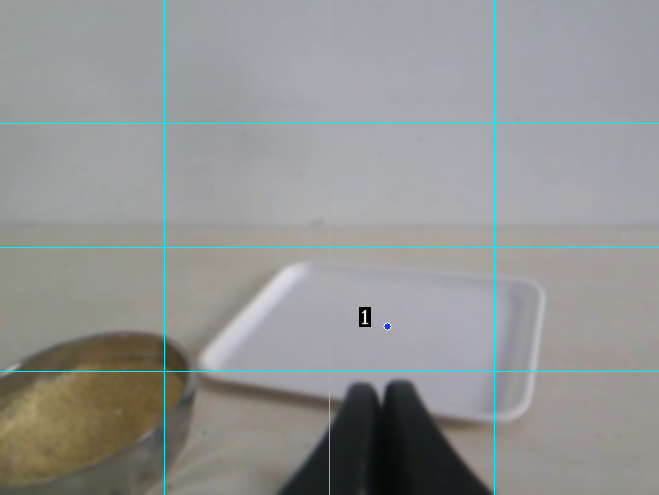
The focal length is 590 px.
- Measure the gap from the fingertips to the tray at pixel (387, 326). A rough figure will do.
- 16 inches
